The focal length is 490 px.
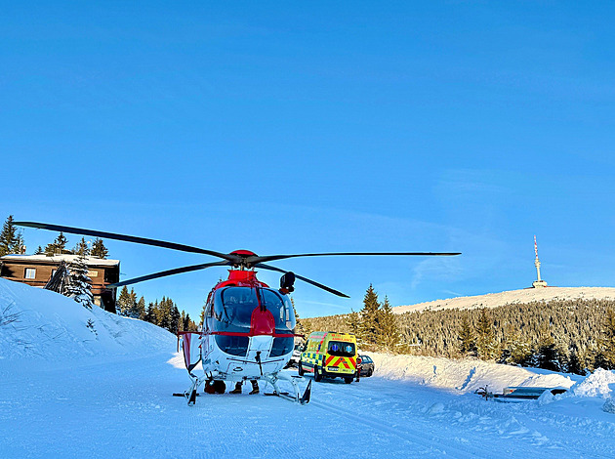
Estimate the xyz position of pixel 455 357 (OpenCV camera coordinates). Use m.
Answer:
(10.61, 9.21, 35.09)

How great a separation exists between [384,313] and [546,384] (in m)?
45.9

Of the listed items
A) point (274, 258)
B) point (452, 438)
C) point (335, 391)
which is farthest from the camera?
point (335, 391)

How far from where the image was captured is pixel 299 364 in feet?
77.2

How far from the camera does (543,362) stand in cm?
4284

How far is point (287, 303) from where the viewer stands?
37.4 feet

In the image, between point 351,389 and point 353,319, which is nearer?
point 351,389

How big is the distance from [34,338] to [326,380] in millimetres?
15862

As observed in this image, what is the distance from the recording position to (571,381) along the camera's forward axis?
60.9ft

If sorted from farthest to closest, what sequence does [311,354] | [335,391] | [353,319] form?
[353,319] → [311,354] → [335,391]

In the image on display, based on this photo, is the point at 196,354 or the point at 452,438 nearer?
the point at 452,438

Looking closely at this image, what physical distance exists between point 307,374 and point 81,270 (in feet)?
113

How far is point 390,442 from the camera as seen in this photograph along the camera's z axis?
6.86m

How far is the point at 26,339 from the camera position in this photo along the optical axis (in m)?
24.9

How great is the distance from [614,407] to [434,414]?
3689 millimetres

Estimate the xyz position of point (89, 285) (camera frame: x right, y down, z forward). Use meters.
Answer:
(-22.27, 5.73, 49.94)

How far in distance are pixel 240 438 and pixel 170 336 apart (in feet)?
211

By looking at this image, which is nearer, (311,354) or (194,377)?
(194,377)

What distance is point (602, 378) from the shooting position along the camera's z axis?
45.3ft

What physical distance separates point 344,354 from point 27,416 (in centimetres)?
1346

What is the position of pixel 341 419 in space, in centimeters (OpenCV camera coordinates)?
(62, 351, 905)

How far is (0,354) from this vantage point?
2122cm

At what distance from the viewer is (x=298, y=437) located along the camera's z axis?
7191 mm
